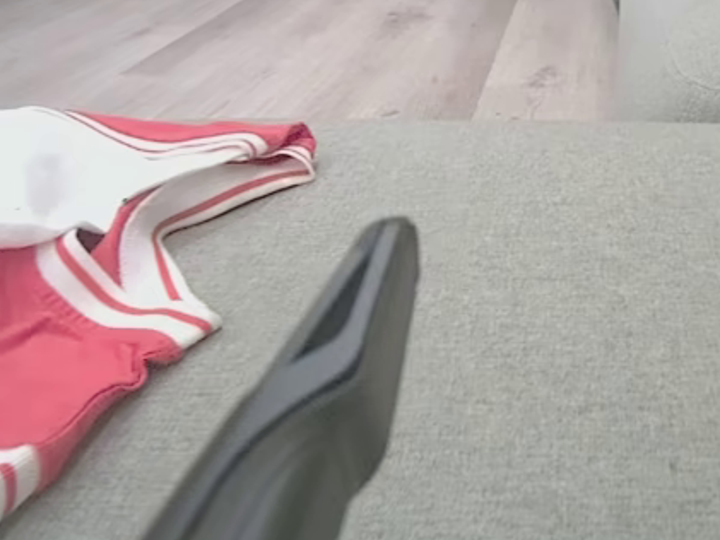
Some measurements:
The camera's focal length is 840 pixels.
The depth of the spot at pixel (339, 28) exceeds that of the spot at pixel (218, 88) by 32.6 centimeters.
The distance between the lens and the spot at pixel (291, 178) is 40.8 centimeters.
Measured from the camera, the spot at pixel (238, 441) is 7.6 centimeters away.
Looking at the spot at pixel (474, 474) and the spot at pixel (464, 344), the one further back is the spot at pixel (464, 344).
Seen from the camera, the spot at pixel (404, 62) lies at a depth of 174.6 centimeters.
